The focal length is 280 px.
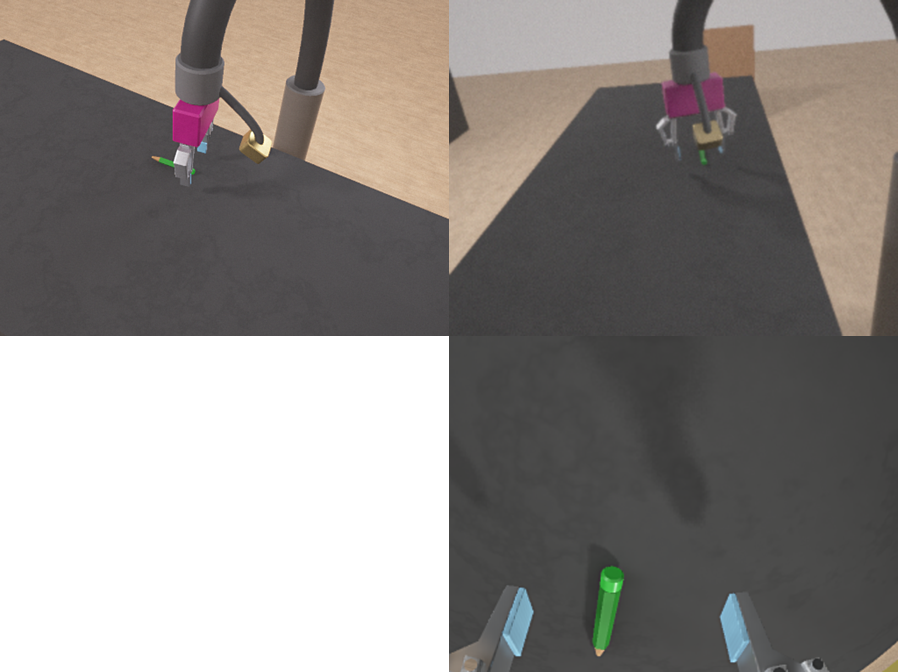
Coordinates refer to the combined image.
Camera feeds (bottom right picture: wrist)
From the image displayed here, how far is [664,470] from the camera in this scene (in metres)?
0.100

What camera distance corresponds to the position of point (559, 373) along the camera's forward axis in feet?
0.252

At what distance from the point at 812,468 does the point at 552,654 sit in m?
0.201

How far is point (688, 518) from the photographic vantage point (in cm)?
11.2

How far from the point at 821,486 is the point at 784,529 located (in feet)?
0.082

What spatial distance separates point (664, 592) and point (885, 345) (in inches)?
5.89

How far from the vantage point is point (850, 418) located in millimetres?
94

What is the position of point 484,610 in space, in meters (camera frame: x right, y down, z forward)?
(-0.118, 0.070, 0.141)

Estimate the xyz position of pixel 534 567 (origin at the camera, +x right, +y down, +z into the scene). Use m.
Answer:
(-0.066, 0.032, 0.121)

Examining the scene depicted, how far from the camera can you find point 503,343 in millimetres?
68

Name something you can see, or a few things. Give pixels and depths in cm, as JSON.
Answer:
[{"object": "pencil", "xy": [607, 606], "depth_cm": 12.5}]

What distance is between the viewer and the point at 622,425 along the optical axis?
0.089m

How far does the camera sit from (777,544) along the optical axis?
12.5 cm

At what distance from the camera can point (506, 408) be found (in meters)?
0.080
